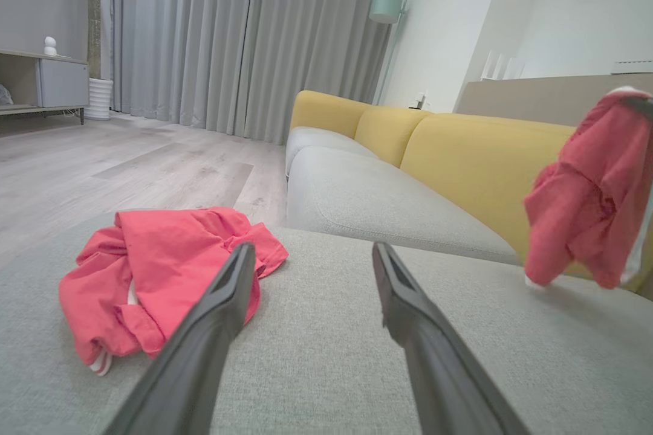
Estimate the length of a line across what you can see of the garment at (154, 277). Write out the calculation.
True size ~ 20.6 cm
Opposite edges: (63, 310), (273, 235)
Apparent size = sqrt((273 - 63)**2 + (310 - 235)**2) = 223 px
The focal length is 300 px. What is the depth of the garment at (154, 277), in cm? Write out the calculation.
Distance = focal length * true size / apparent size = 300 * 20.6 / 223 = 27.7 cm
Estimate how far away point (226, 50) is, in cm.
324.7
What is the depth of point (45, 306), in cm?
23.7
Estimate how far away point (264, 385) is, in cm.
20.9
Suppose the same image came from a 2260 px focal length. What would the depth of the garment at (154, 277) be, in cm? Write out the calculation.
Distance = focal length * true size / apparent size = 2260 * 20.6 / 223 = 208.8 cm
